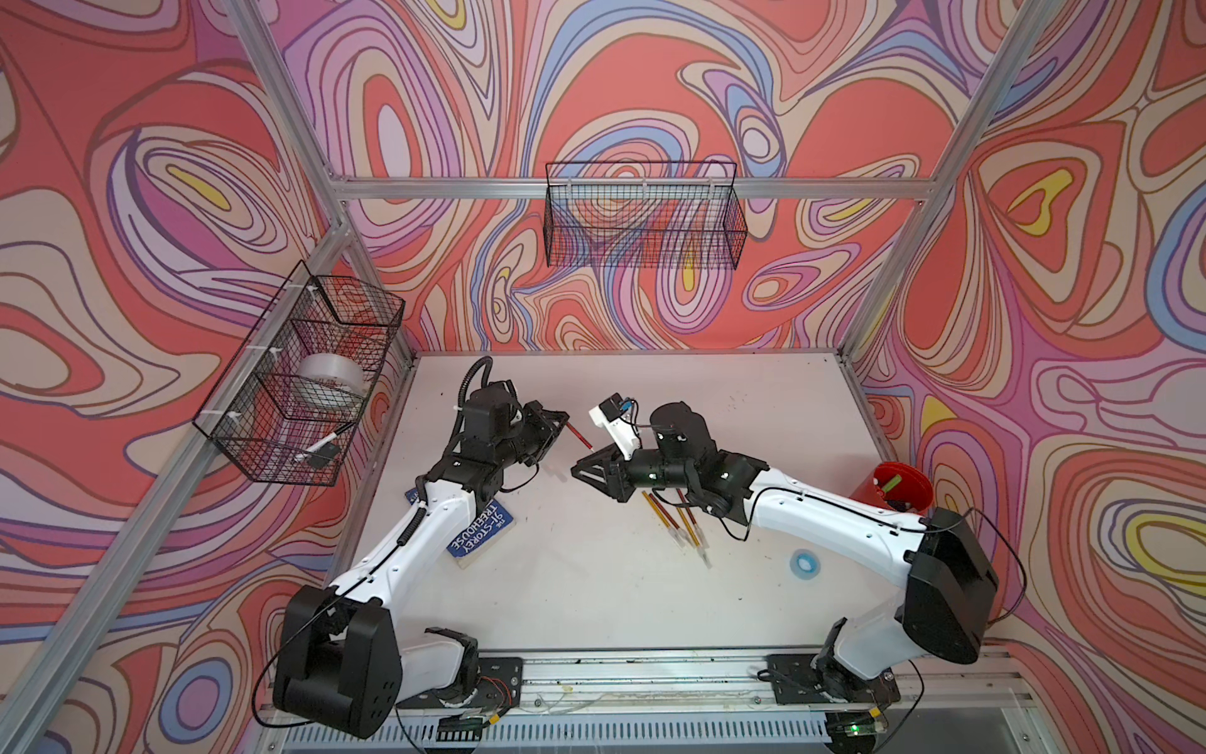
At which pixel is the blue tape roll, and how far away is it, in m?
(804, 563), 0.873 m
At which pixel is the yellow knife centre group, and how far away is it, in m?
(674, 535), 0.903 m
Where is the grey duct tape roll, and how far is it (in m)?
(332, 382), 0.741 m
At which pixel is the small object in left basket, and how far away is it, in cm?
(320, 453), 73.2 cm
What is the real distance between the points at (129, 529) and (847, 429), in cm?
124.9
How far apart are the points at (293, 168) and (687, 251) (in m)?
0.783
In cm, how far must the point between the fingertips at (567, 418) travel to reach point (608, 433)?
17.7
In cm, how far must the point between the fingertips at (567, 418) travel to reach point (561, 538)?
25.6
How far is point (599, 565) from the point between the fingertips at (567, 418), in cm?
29.8
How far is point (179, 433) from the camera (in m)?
0.603
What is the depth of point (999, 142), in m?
0.794
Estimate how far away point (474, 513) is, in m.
0.587
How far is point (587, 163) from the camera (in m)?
0.907
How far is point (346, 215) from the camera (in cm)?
94.0
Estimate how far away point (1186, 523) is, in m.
0.529
